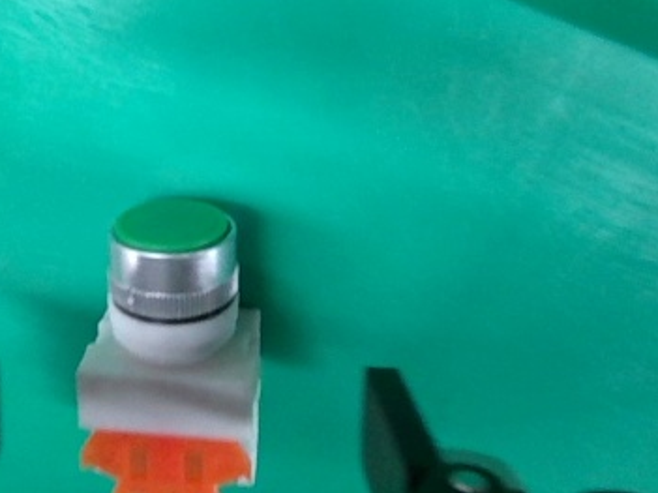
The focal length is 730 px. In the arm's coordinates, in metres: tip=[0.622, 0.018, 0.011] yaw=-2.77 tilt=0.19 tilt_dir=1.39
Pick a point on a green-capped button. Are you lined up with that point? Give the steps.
Green-capped button: at (169, 332)
Going straight down, the gripper lands at: (179, 417)
Offset right in the image ≈ 0.001 m
Offset up in the image ≈ 0.027 m
Image right, in the arm's axes = (cos(yaw), sin(yaw)) = (cos(-2.77), sin(-2.77)) = (-0.932, -0.363)
Image up, in the arm's axes = (-sin(yaw), cos(yaw)) = (0.363, -0.932)
Move = offset right × image right + offset up × image up = 0.001 × (-0.932, -0.363) + 0.027 × (0.363, -0.932) = (0.009, -0.026) m
Target = tip + move = (0.622, 0.018) + (0.009, -0.026) = (0.631, -0.008) m
Length of the move = √(0.009² + (-0.026)²) = 0.028 m
Lined up (within 0.02 m)? 0.028 ≥ 0.02, so no
